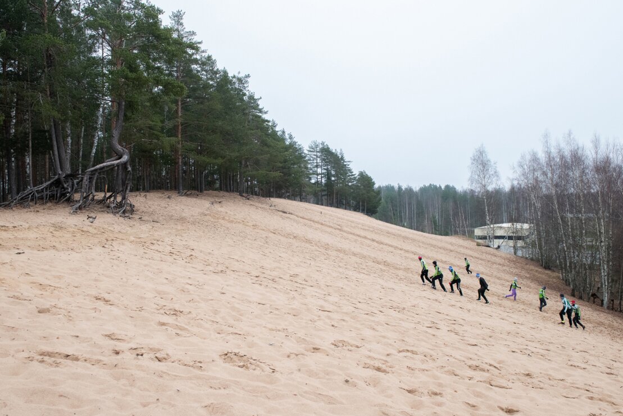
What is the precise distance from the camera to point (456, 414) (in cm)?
448

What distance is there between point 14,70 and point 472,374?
25635mm

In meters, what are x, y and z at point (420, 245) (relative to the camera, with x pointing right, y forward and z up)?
(9.65, 30.08, -3.33)

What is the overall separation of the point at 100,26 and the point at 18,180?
16.9 meters

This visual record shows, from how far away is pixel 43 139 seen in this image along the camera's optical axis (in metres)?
21.2

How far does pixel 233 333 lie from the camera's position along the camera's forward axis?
5902mm

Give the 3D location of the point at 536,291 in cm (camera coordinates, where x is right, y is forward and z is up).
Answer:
(1466, 2225, -546)

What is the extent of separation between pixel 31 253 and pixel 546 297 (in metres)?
24.6

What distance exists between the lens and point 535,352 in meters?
8.18

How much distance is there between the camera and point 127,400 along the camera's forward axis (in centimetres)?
352

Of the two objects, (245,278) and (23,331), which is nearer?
(23,331)

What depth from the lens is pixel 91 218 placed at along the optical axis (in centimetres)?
1354

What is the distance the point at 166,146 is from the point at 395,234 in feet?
72.6

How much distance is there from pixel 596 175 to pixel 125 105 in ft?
101

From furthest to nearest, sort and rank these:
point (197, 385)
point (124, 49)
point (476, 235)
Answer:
point (476, 235), point (124, 49), point (197, 385)

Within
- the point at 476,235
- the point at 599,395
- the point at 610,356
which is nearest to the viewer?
the point at 599,395

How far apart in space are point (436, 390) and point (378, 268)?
38.7ft

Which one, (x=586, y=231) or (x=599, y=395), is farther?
(x=586, y=231)

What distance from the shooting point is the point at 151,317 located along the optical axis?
5.89 m

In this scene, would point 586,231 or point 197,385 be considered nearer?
point 197,385

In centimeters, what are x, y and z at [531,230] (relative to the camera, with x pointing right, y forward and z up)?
(2442, 3786, -254)

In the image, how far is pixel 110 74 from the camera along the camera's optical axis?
17036 mm

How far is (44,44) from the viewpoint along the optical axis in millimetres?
15416
